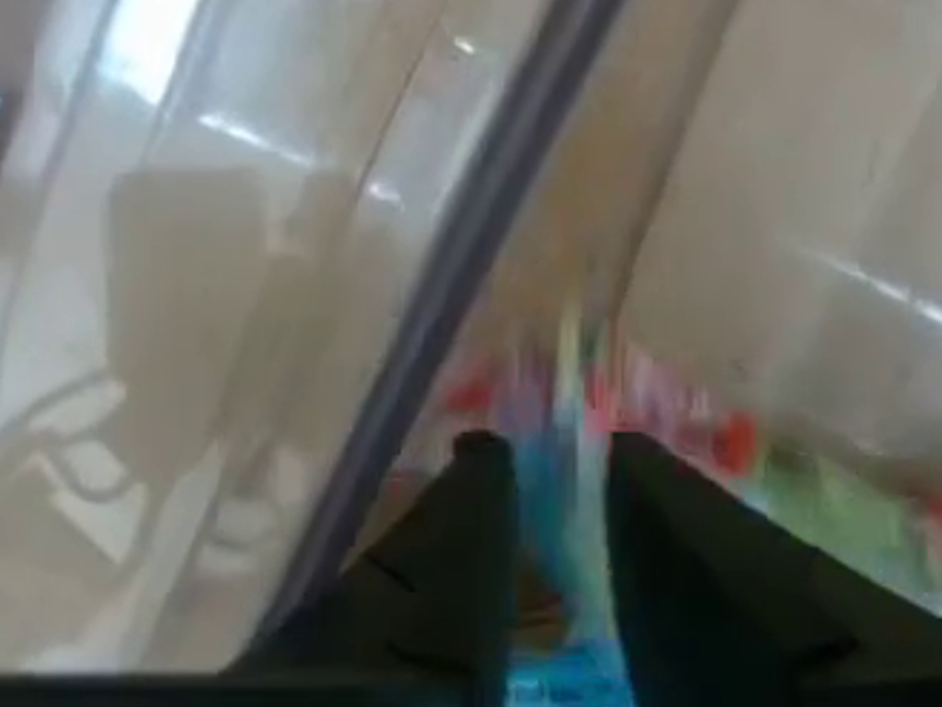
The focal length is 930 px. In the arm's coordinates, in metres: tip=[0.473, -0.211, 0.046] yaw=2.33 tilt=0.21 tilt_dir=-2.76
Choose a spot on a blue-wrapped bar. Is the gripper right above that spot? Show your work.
Blue-wrapped bar: pixel (565, 676)
Where the gripper would land: (536, 400)
Error right in the image ~ 0.001 m
Error up in the image ~ -0.031 m
Image right, in the arm's axes = (cos(yaw), sin(yaw)) = (cos(2.33), sin(2.33)) = (-0.688, 0.725)
Image up, in the arm's axes = (-sin(yaw), cos(yaw)) = (-0.725, -0.688)
Move = error right * image right + error up * image up = 0.001 * (-0.688, 0.725) + (-0.031) * (-0.725, -0.688) = (0.022, 0.022) m
Goal = tip + move = (0.473, -0.211) + (0.022, 0.022) = (0.495, -0.189) m
Length of the move = sqrt(0.022**2 + 0.022**2) = 0.031 m
Lined up (within 0.02 m)? 0.031 >= 0.02, so no
